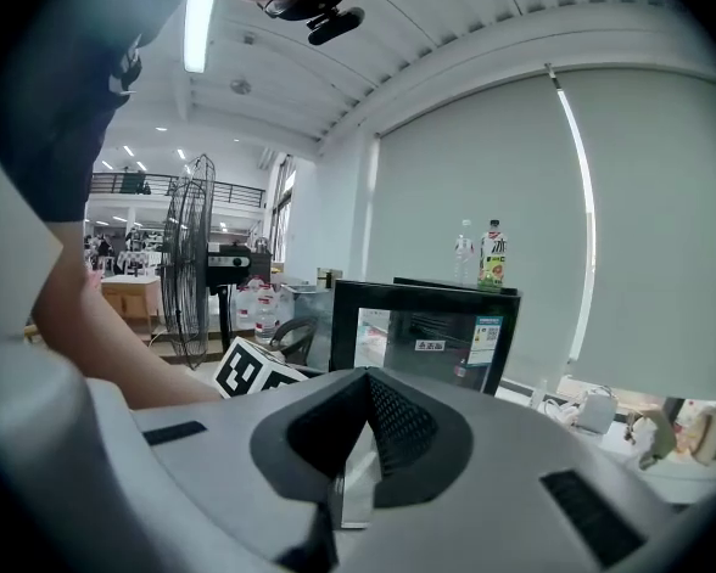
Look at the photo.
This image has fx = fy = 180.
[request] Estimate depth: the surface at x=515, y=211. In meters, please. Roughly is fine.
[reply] Its depth is about 0.8 m.
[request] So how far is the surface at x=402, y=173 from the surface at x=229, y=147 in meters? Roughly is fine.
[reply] I get 7.1 m.
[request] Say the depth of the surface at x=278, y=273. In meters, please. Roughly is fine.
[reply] 3.6 m, roughly.
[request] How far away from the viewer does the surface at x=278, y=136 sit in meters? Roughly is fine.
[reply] It's about 2.1 m away.
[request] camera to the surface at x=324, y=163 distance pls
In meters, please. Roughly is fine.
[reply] Its depth is about 2.4 m.
